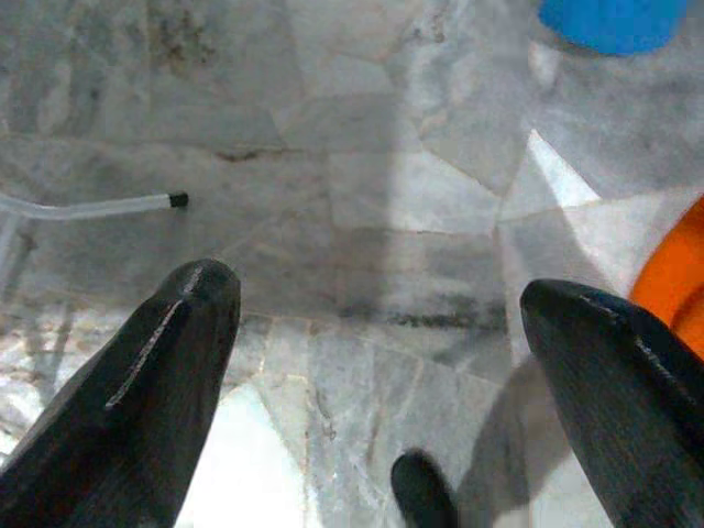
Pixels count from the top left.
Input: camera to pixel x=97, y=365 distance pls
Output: 6.3 cm
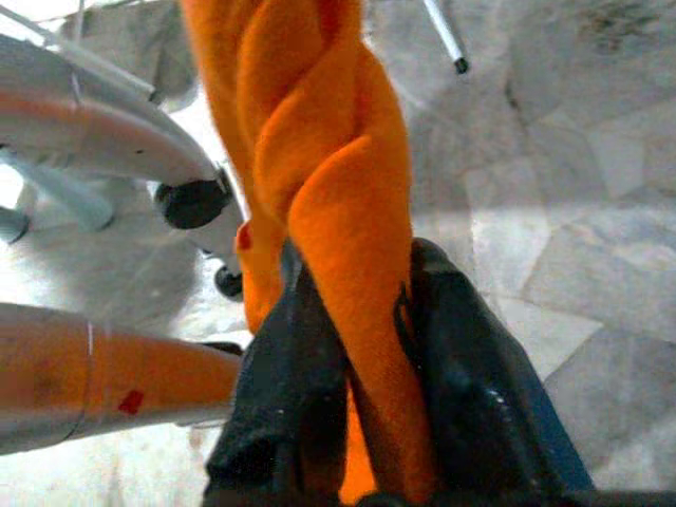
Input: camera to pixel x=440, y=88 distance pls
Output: 100.8 cm
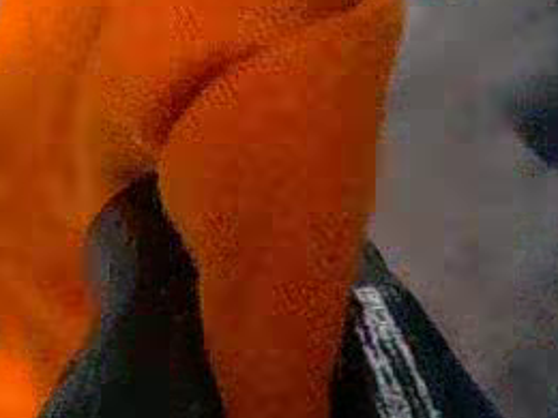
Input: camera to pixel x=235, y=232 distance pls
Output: 6.1 cm
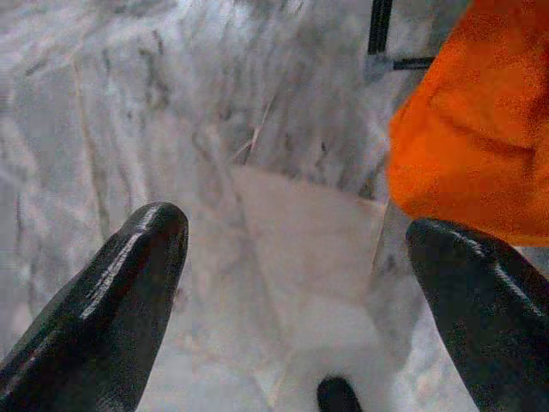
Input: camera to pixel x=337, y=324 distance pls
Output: 64.6 cm
